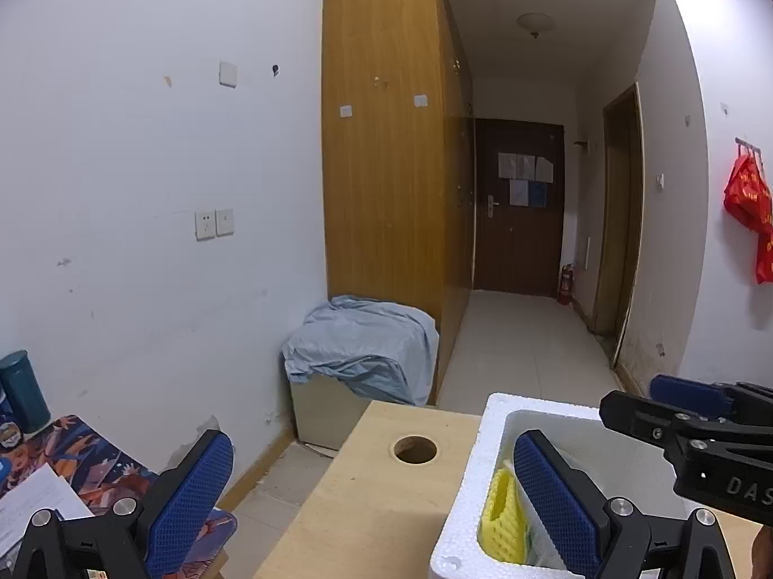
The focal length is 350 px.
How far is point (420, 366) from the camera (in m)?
1.531
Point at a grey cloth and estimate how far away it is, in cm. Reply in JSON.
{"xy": [380, 348], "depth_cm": 132.0}
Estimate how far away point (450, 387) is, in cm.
200.0
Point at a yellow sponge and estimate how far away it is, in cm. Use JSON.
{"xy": [503, 529], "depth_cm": 20.2}
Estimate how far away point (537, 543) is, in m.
0.201
